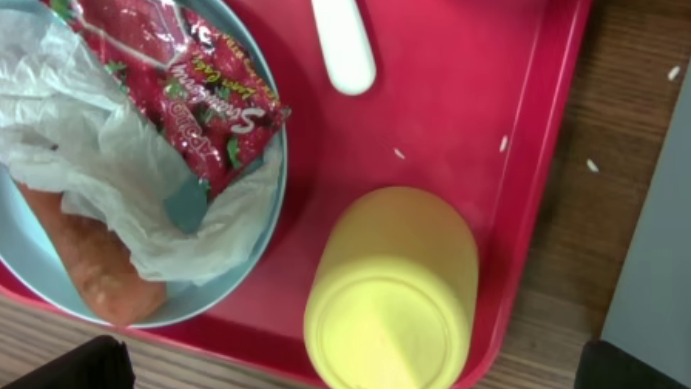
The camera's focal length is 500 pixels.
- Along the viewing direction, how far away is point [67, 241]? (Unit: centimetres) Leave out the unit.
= 24.2
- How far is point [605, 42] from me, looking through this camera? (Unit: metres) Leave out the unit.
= 0.215
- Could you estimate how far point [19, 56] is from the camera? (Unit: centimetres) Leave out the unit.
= 22.9
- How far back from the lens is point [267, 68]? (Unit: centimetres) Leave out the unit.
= 22.0
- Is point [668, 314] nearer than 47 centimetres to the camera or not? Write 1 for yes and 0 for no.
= 1
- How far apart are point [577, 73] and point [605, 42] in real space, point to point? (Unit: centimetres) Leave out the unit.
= 1.7
